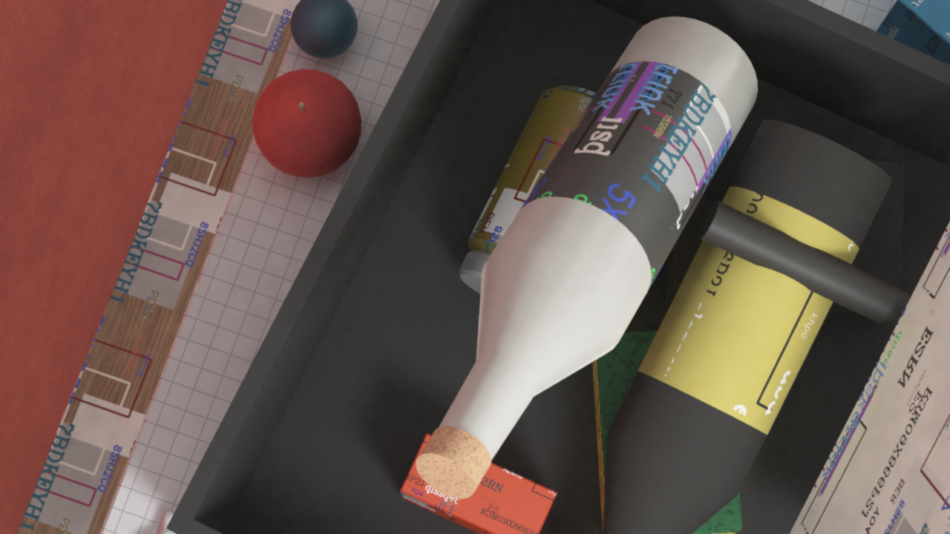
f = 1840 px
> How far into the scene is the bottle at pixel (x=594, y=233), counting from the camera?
34.8 inches
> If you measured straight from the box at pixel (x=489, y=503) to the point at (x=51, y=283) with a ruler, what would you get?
27.1 inches
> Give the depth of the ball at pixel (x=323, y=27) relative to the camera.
42.1 inches
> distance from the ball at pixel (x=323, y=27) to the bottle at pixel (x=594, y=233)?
10.4 inches
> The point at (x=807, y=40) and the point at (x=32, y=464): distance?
37.6 inches
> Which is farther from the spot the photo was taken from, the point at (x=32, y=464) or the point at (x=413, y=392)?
the point at (x=32, y=464)
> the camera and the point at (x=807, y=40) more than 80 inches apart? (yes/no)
no
